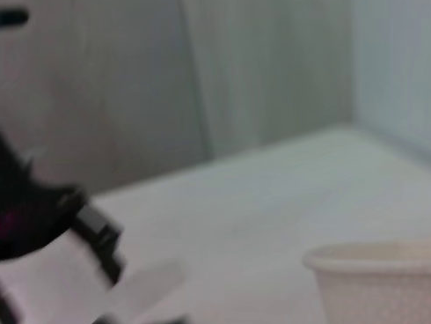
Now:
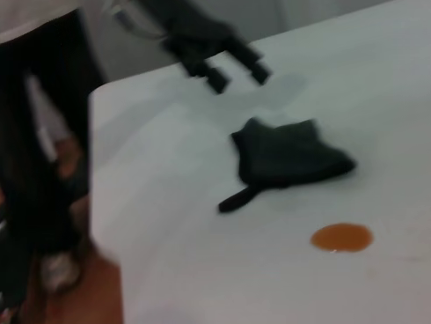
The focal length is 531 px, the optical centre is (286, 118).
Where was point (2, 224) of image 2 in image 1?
out of view
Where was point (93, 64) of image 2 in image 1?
out of view
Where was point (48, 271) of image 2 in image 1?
out of view
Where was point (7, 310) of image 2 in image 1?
out of view
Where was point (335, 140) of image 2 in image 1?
out of view
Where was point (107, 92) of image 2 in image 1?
out of view
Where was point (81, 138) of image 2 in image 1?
out of view
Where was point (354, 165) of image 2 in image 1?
out of view
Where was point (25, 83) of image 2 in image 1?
out of view
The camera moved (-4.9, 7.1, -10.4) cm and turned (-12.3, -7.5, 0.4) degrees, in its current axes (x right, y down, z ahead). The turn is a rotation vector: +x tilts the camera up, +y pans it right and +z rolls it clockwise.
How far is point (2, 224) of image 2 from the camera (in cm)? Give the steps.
Same point in image 1: out of view, so can't triangulate
Depth by eye ≈ 162.4 cm
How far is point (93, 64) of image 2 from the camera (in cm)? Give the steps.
Same point in image 1: out of view, so can't triangulate
Depth by eye ≈ 158.1 cm
